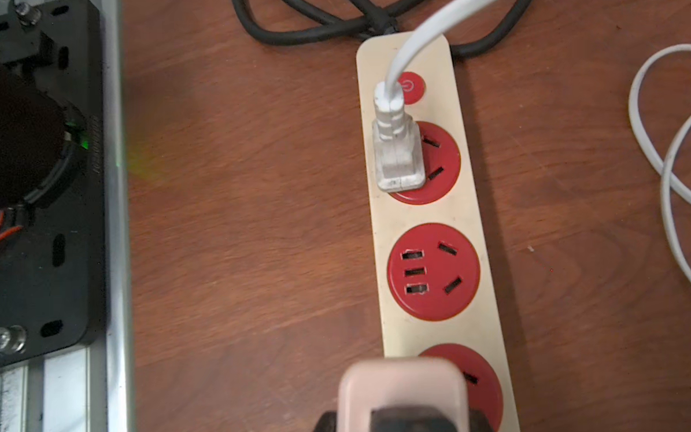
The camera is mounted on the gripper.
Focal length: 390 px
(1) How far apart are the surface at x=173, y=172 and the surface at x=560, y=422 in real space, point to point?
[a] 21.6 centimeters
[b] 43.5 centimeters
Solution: [a] 21.6 centimeters
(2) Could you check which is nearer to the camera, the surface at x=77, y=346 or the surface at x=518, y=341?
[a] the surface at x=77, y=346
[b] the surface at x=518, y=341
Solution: [b] the surface at x=518, y=341
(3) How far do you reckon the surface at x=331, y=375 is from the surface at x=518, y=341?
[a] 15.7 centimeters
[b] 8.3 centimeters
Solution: [b] 8.3 centimeters
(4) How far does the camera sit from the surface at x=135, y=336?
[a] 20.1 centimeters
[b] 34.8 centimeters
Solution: [a] 20.1 centimeters
